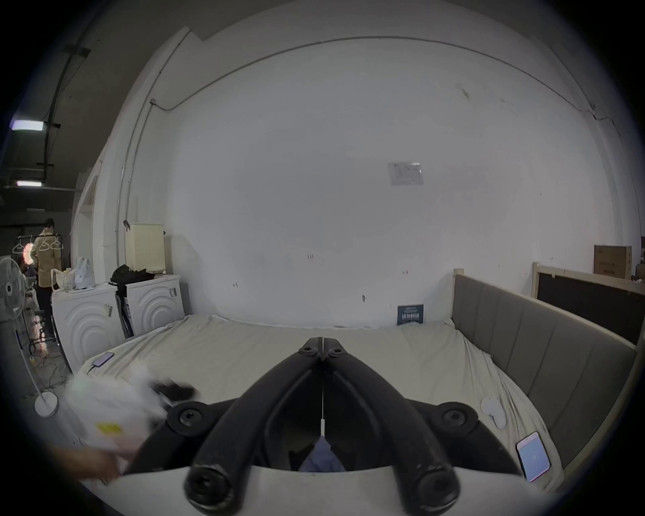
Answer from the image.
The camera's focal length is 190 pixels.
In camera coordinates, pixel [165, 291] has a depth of 124.9 cm.
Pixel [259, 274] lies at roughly 136.1 cm from the camera.
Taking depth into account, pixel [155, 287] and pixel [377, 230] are 175.2 cm apart.
